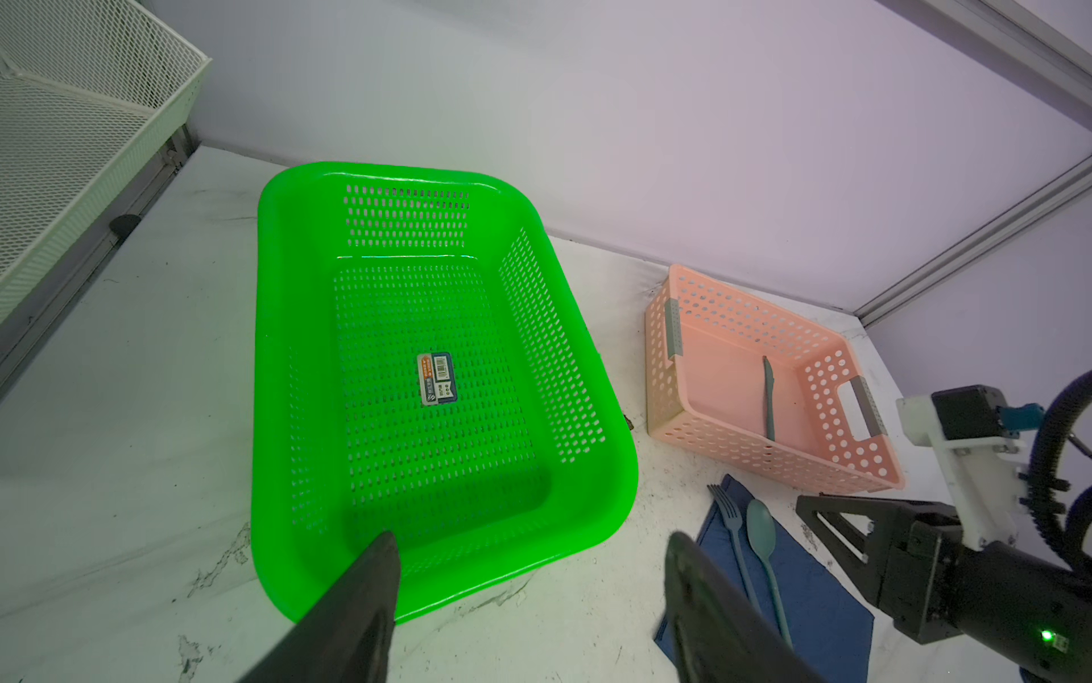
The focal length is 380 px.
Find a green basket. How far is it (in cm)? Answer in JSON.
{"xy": [269, 330], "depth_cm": 27.2}
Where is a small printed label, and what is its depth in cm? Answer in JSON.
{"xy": [437, 379], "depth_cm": 39.6}
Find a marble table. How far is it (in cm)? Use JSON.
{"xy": [118, 414], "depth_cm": 29.8}
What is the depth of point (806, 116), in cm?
48.7
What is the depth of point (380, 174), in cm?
39.2
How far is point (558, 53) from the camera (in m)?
0.425
